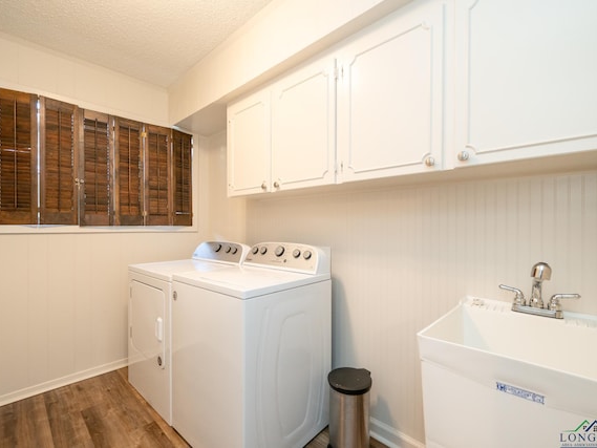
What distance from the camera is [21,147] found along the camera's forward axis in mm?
1957

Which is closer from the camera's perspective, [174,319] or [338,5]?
[338,5]

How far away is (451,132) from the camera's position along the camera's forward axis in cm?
112

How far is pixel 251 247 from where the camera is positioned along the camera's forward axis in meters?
2.31

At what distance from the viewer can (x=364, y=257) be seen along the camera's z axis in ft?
5.71

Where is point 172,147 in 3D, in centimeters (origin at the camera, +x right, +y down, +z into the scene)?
(-120, -73, 271)

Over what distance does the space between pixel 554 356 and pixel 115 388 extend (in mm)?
2645

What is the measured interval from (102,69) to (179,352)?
7.67 ft

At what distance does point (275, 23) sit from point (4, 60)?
1.89 metres

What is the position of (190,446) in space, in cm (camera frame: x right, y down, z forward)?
(-60, 123, 158)

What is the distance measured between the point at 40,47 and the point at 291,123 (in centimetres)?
201

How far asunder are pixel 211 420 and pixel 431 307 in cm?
124

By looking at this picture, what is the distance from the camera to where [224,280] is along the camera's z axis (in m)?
1.49

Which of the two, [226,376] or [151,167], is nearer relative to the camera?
[226,376]

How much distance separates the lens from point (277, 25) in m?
1.67

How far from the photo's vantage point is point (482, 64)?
3.39 ft

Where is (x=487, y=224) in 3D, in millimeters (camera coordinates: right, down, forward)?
(870, 0, 1331)

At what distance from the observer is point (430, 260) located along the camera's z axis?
1.49 meters

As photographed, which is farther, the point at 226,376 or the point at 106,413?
the point at 106,413

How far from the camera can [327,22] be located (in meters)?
1.42

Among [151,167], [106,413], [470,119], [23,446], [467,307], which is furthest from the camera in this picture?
[151,167]

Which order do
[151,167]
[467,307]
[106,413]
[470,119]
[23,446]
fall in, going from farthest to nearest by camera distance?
[151,167], [106,413], [23,446], [467,307], [470,119]

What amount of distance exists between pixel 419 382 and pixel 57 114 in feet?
9.81
